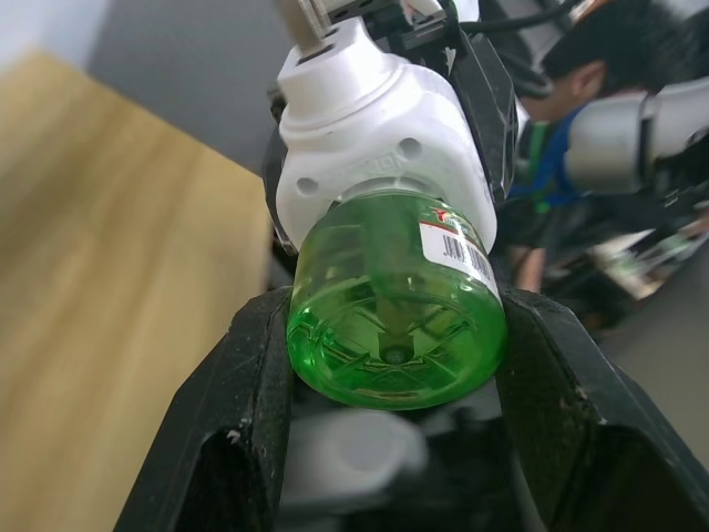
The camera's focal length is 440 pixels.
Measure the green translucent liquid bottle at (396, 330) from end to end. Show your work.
Physical size ≈ 4.4 cm
Endpoints: (388, 409), (412, 192)
Apparent size = √((412 − 388)² + (409 − 192)²) = 218 px
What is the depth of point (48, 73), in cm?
44.0
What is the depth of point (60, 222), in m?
0.34
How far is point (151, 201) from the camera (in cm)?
42.3
